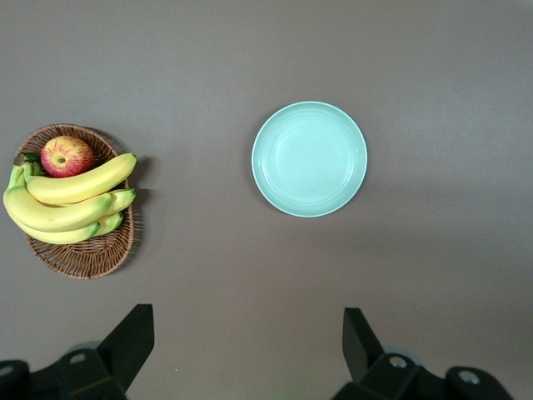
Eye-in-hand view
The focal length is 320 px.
**Do you know how wide the pale mint plate is?**
Around 0.200 meters across.

**How far apart, point to point, are the pale mint plate at (308, 159) and the brown wicker basket at (84, 254)?**
roughly 0.457 meters

**how far away is the pale mint plate from the camera in this shot**
0.576 meters, roughly.

**Give me the range from the camera to the brown wicker basket.**
Close to 0.609 meters.

